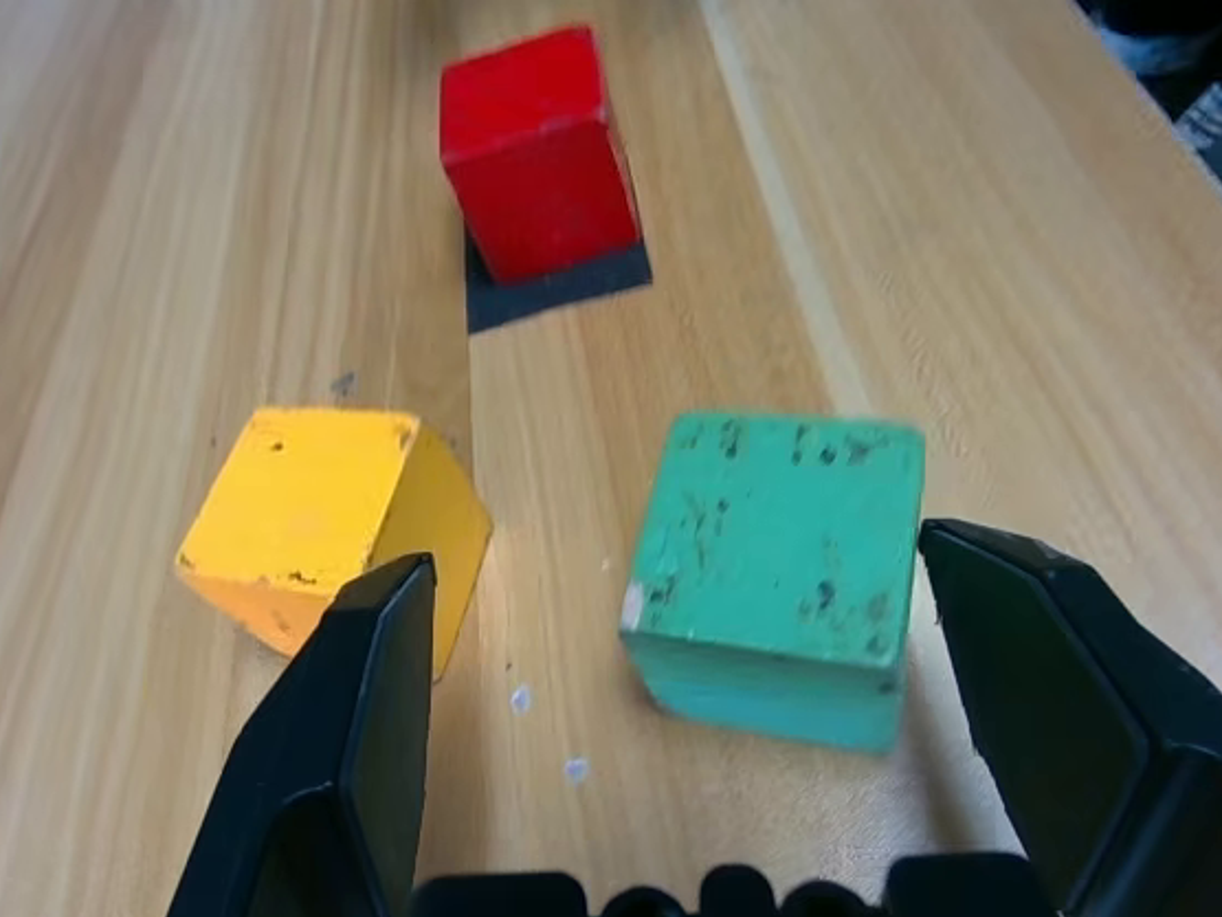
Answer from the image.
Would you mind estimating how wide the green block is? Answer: ~3.9 cm.
